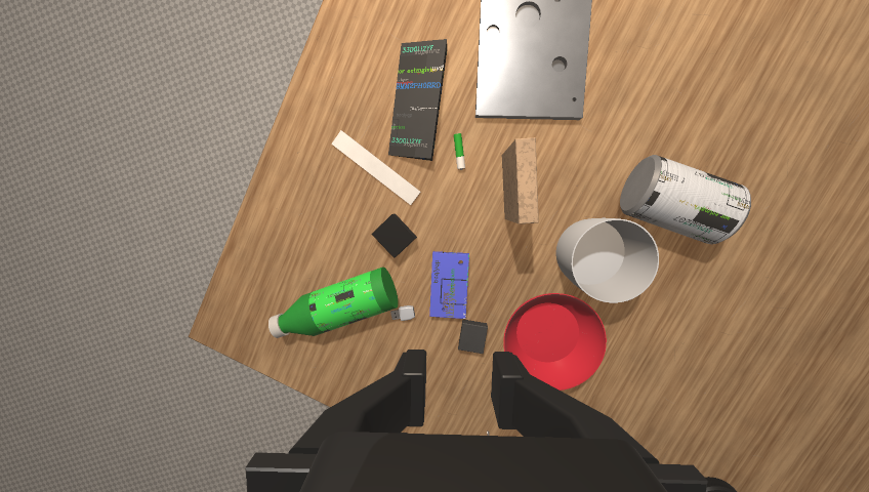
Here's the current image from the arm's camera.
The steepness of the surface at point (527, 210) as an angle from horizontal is 0°.
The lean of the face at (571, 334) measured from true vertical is 90°.
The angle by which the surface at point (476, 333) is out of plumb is 90°.
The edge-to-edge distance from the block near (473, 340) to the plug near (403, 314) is 6 centimetres.
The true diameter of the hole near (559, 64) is 2 centimetres.
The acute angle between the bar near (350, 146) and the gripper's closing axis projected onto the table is 36°.
